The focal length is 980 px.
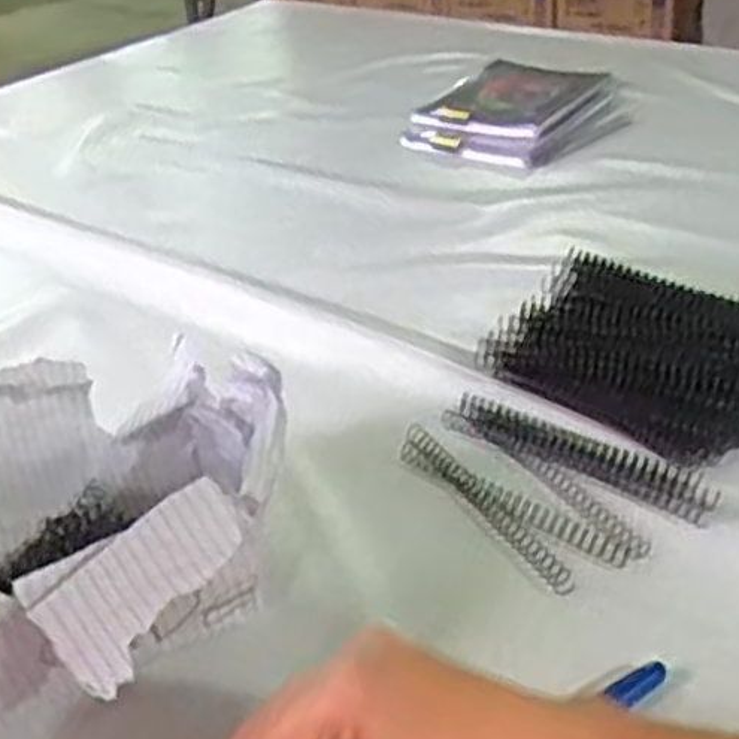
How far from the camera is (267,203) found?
92.5 cm

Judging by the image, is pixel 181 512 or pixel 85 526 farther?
pixel 85 526

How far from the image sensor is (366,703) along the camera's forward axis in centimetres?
33.1

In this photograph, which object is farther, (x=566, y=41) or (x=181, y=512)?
(x=566, y=41)

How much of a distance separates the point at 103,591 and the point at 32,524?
0.165 metres

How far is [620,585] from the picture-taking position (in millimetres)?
508

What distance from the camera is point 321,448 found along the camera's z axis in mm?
624

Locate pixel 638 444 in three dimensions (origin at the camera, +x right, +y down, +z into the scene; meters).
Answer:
(0.160, 0.044, 0.591)

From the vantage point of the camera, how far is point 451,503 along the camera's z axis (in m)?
0.577

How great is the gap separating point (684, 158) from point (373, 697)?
748 millimetres

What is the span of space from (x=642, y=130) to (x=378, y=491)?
0.603m

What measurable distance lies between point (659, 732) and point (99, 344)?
0.564 meters

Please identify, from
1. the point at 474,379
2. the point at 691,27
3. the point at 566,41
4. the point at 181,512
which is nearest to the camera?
the point at 181,512

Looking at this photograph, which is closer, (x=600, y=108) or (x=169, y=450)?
(x=169, y=450)

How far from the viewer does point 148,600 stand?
40.8cm

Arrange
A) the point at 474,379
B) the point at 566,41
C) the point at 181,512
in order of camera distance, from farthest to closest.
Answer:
1. the point at 566,41
2. the point at 474,379
3. the point at 181,512

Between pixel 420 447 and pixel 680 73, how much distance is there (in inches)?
29.63

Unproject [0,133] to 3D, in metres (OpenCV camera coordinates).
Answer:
(-0.447, -0.286, 1.177)

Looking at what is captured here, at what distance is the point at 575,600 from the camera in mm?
507

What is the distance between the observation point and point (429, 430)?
2.039 feet

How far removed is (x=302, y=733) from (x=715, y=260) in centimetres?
64.1

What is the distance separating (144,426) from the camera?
54.7 cm

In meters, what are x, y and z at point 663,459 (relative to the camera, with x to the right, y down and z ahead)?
(0.172, 0.052, 0.580)
